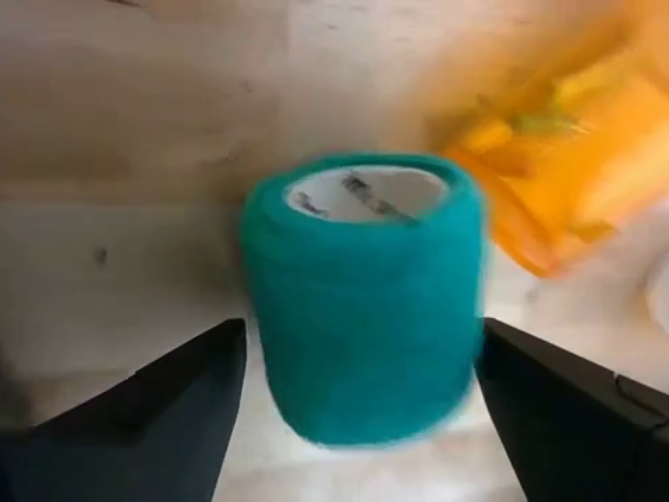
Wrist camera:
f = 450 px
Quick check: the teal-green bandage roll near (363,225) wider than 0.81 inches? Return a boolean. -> true
